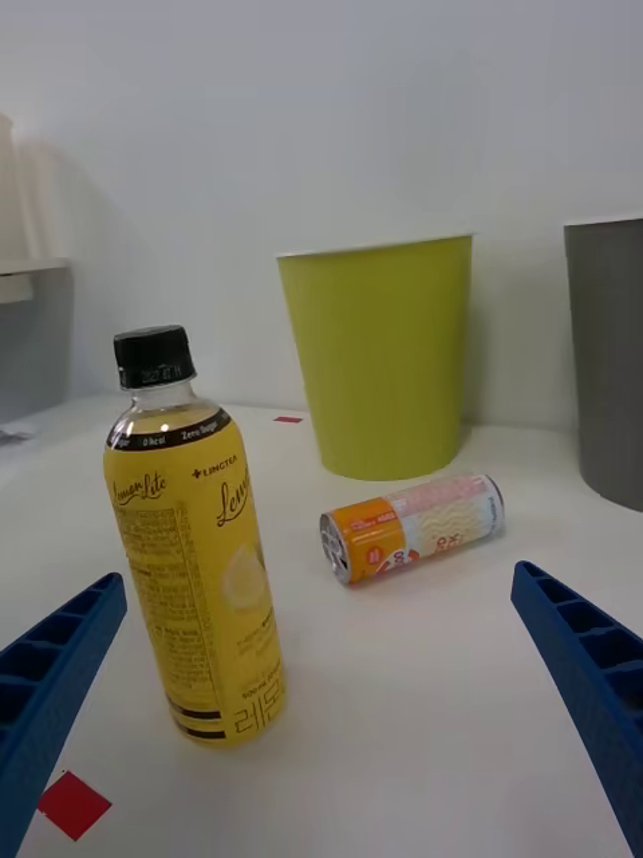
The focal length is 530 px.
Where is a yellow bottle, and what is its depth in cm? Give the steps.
Pixel: (197, 548)
Edge pixels: (125, 550), (255, 524)
Span in pixels = sqrt((255 - 125)^2 + (550 - 524)^2) = 133 px
Physical span ≈ 5.8 cm
Depth = focal length * physical span / span in pixels = 530 * 5.8 / 133 = 23.1 cm
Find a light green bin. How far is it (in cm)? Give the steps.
Pixel: (381, 355)
Edge pixels: (374, 247), (400, 479)
Span in pixels = sqrt((400 - 374)^2 + (479 - 247)^2) = 233 px
Physical span ≈ 22.8 cm
Depth = focal length * physical span / span in pixels = 530 * 22.8 / 233 = 51.9 cm
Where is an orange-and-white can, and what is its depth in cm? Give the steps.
Pixel: (413, 524)
Edge pixels: (324, 553), (501, 496)
Span in pixels = sqrt((501 - 324)^2 + (553 - 496)^2) = 186 px
Physical span ≈ 14.0 cm
Depth = focal length * physical span / span in pixels = 530 * 14.0 / 186 = 39.9 cm
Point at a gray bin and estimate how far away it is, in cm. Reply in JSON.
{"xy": [611, 355], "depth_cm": 39.9}
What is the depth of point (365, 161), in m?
0.62
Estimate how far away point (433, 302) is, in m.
0.47
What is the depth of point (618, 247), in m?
0.36
